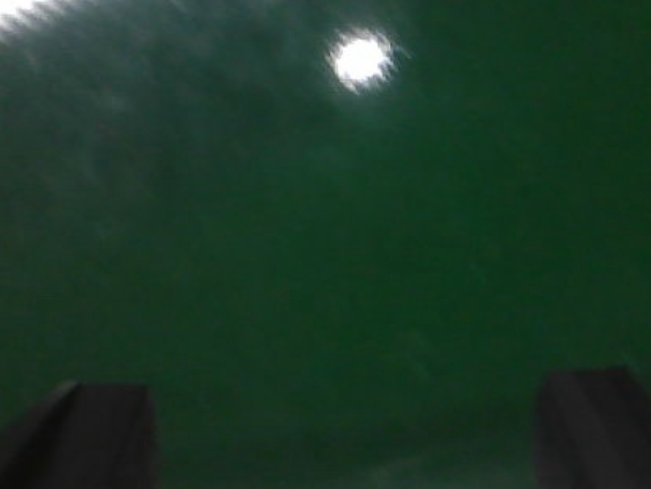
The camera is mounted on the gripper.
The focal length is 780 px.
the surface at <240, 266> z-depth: 25.6 cm.
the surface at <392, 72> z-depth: 26.6 cm.
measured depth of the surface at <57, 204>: 26.3 cm.
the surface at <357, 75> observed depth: 26.6 cm.
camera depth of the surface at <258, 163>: 26.2 cm.
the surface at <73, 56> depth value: 27.2 cm.
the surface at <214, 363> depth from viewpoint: 25.2 cm.
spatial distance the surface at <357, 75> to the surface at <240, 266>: 7.7 cm.
